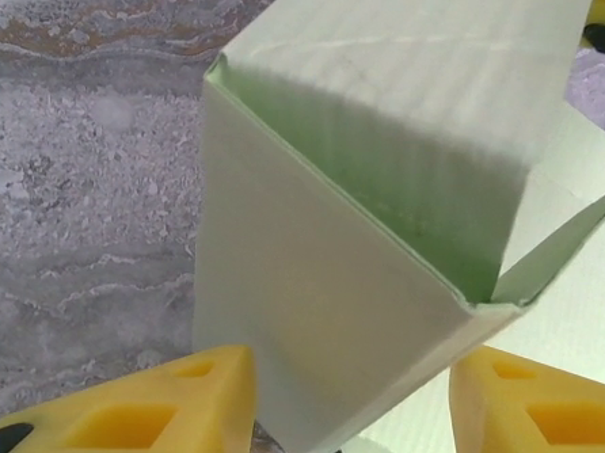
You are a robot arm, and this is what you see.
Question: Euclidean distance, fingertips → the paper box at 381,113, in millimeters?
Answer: About 55 mm from the paper box at 381,113.

